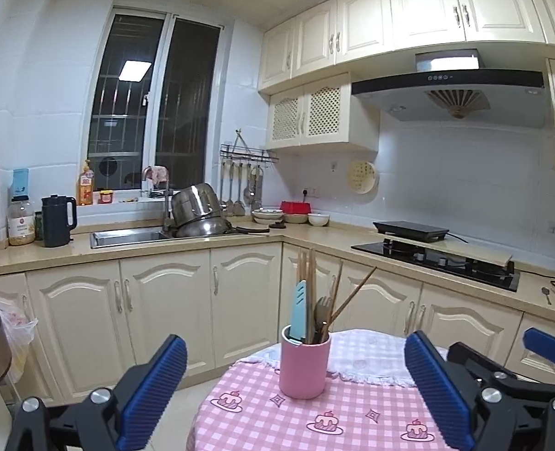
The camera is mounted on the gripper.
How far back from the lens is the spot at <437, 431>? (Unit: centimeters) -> About 29.3 cm
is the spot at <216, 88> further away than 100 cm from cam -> Yes
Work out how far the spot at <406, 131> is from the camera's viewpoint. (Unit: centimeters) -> About 151.5 cm
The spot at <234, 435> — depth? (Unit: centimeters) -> About 31.2 cm
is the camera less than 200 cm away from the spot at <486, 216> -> Yes
